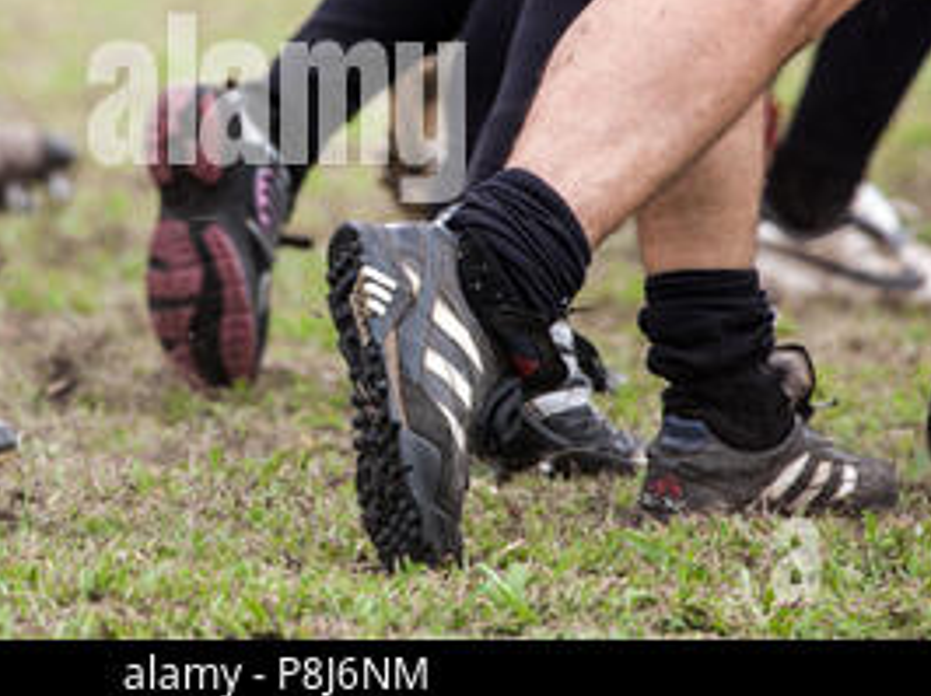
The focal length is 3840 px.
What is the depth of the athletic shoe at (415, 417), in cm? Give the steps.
Edge pixels: (397, 223), (449, 565)
Physical size parallel to the image plane ≈ 34.9 cm
Apparent size = √((449 − 397)² + (565 − 223)²) = 346 px
Distance = focal length × physical size ÷ apparent size = 3840 × 34.9 ÷ 346 = 387.3 cm
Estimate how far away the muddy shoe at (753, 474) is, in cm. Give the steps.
Edge pixels: (643, 474), (896, 474)
Physical size parallel to the image plane ≈ 30.4 cm
Apparent size = 896 − 643 = 253 px
Distance = focal length × physical size ÷ apparent size = 3840 × 30.4 ÷ 253 = 461.4 cm
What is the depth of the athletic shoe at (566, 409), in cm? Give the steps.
Edge pixels: (475, 449), (640, 449)
Physical size parallel to the image plane ≈ 21.7 cm
Apparent size = 640 − 475 = 165 px
Distance = focal length × physical size ÷ apparent size = 3840 × 21.7 ÷ 165 = 505.0 cm
